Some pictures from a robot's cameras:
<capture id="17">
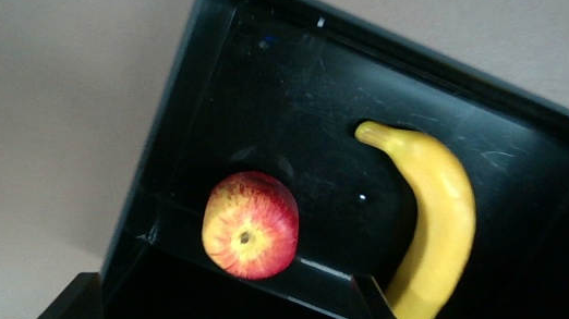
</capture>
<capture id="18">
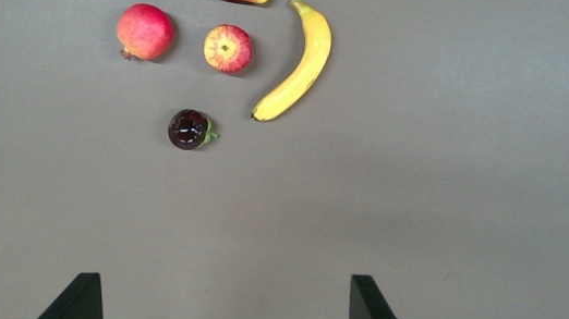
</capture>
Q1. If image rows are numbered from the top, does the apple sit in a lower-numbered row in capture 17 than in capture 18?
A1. No

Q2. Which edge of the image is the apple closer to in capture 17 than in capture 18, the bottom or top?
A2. Bottom

